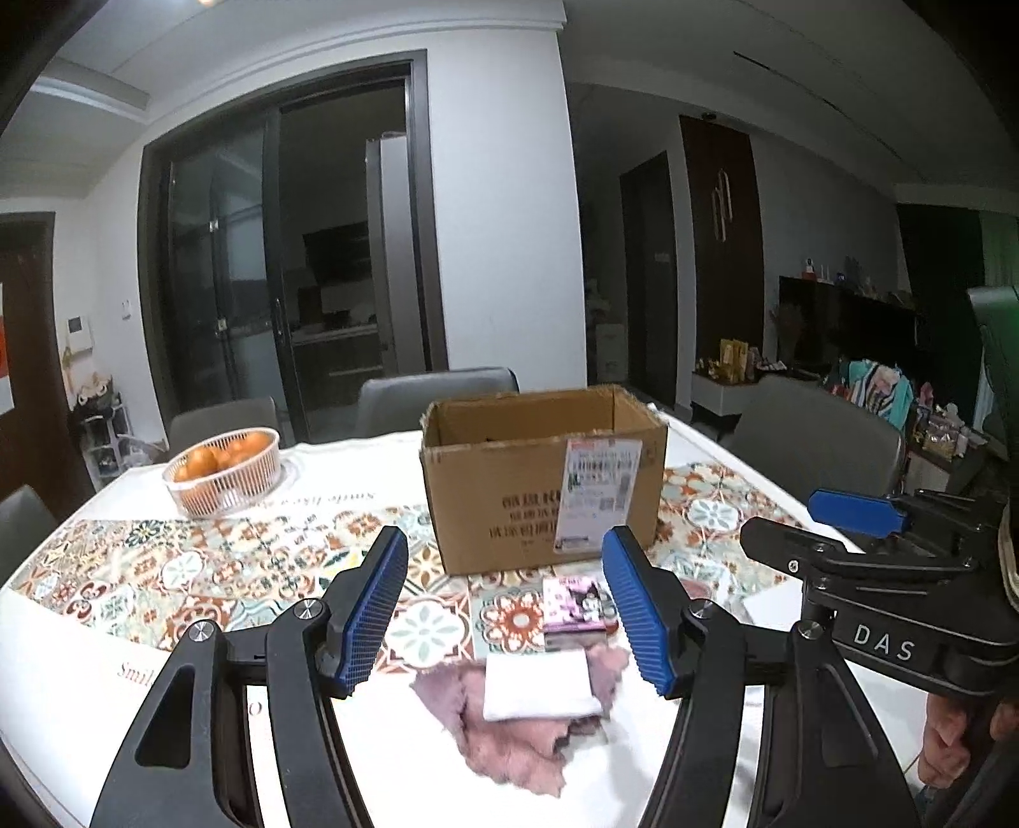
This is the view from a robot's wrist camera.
To reach where the pink fluffy cloth seen at (521, 751) sits, must the cardboard box seen at (493, 455) move closer to the camera or farther from the camera? closer
Is the width of the cardboard box seen at (493, 455) small enough for fingers that open to 40 centimetres? Yes or no? Yes
In this photo, which way must the cardboard box seen at (493, 455) travel vertically to reach the pink fluffy cloth seen at (521, 751): up or down? down
